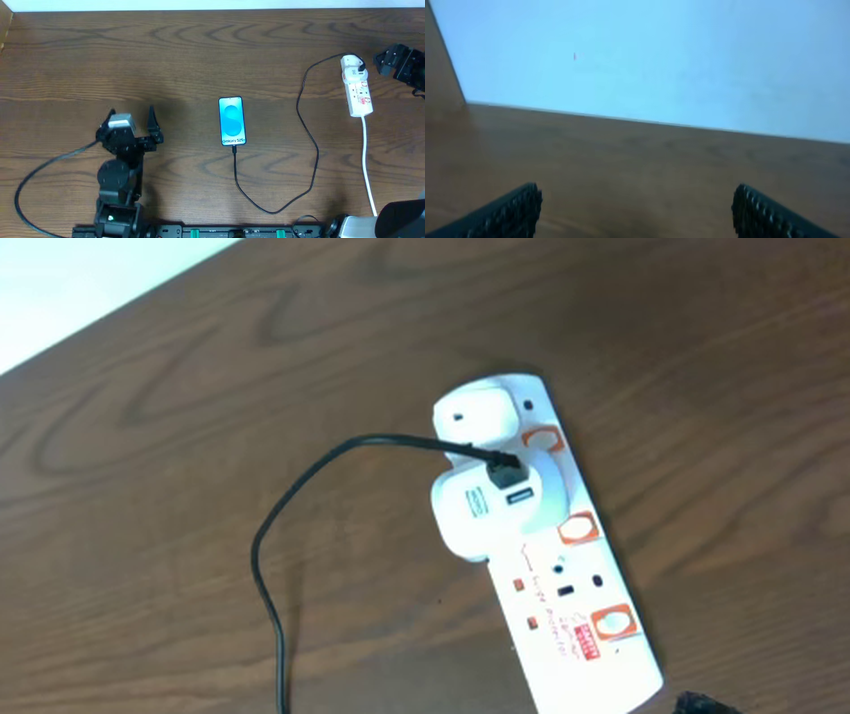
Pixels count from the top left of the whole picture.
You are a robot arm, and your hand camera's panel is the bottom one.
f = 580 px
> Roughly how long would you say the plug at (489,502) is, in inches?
2.7
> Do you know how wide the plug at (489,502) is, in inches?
1.7
